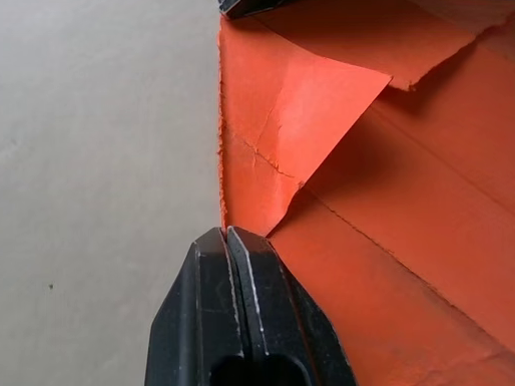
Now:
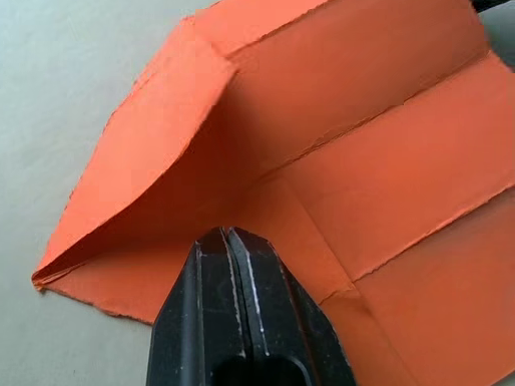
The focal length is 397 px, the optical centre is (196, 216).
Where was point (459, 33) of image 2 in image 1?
out of view
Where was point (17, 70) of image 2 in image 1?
out of view
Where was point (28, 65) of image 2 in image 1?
out of view
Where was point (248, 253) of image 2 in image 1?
on the gripper
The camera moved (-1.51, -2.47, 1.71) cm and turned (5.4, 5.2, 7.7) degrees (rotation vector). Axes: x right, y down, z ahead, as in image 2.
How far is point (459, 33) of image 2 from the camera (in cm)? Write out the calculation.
Match in image 1: out of view, so can't triangulate
Depth by eye ≈ 11.5 cm
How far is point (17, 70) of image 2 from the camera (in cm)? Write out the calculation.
Match in image 1: out of view, so can't triangulate
Depth by eye ≈ 12.8 cm
